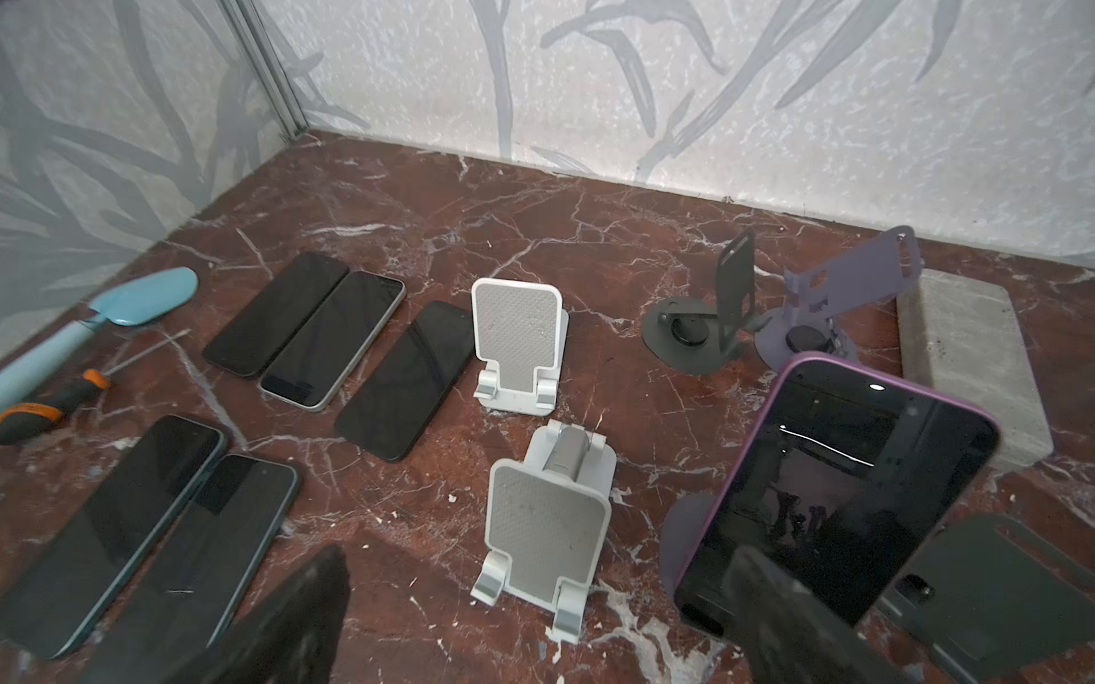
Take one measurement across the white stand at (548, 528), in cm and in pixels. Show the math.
True span ~ 6.6 cm
Edge pixels: (487, 514), (603, 541)
Apparent span = sqrt((603 - 487)**2 + (541 - 514)**2) = 119 px
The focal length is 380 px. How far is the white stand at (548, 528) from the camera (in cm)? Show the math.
Distance = focal length * true span / apparent span = 380 * 6.6 / 119 = 21.1 cm
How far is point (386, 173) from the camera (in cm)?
54.2
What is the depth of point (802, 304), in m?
0.313
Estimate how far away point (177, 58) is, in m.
0.512
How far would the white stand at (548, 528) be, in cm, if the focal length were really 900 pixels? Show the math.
Distance = focal length * true span / apparent span = 900 * 6.6 / 119 = 49.9 cm
